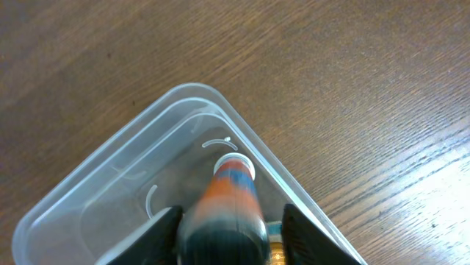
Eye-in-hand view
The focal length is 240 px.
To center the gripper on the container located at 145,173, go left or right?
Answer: left
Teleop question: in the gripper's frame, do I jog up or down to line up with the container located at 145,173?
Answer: down
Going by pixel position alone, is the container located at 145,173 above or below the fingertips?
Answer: above
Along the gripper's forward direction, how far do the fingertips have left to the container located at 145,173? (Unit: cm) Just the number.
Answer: 10.7
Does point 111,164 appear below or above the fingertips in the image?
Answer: above
